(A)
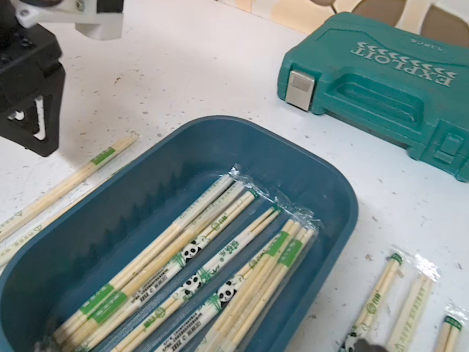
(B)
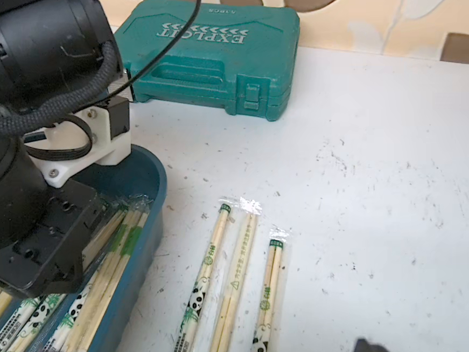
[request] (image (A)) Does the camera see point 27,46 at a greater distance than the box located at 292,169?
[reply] No
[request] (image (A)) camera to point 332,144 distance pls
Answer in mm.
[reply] Point 332,144 sits about 436 millimeters away.
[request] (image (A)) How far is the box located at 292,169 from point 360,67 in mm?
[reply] Best guess: 196 millimeters.
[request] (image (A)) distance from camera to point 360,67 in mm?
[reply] Estimated at 455 millimeters.
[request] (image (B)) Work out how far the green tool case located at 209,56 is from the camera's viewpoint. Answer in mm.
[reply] The camera is 442 millimeters from the green tool case located at 209,56.
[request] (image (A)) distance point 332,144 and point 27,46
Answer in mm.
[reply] My estimate is 329 millimeters.
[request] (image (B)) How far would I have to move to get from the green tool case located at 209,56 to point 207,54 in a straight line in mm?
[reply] I'd say 7 millimeters.
